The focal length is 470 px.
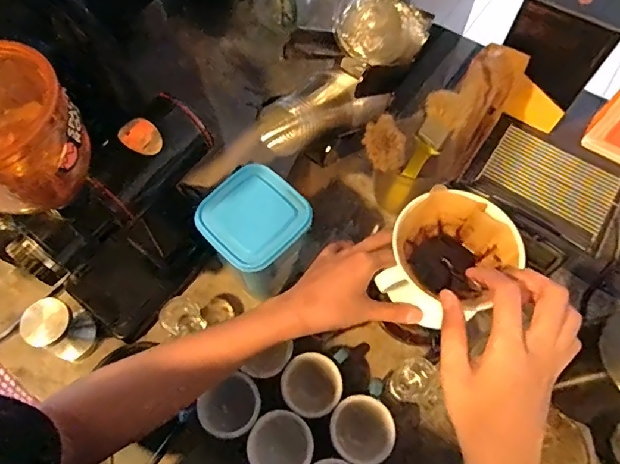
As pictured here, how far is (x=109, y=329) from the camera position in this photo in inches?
22.23

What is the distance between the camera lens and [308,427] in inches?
18.79

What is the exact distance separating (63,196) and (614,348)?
501 mm

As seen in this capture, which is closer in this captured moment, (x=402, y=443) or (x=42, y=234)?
(x=42, y=234)

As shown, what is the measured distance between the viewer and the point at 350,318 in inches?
17.94

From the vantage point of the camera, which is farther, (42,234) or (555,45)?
(555,45)

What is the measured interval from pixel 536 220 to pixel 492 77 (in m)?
0.20

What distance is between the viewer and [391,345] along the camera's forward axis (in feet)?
1.86

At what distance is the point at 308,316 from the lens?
0.44m

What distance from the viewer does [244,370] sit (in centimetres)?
49.9

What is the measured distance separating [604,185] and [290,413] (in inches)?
18.71

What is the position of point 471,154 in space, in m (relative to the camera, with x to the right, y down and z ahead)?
(0.217, -0.105, 0.633)

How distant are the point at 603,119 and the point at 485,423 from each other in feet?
1.66

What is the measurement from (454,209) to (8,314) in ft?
1.77

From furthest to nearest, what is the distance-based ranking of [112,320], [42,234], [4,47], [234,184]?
[112,320] > [234,184] > [42,234] > [4,47]

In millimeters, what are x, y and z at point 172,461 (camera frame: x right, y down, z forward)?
(-149, 246, 516)

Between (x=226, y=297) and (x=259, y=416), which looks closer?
(x=259, y=416)

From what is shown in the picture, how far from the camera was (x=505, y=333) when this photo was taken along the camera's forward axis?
1.128 feet

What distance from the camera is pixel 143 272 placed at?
574 mm

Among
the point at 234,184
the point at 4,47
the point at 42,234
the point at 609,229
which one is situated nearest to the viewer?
the point at 4,47

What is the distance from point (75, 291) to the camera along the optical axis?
1.799 ft

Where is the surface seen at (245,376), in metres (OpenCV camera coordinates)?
(-0.068, 0.150, 0.498)

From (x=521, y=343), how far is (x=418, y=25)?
0.39 m
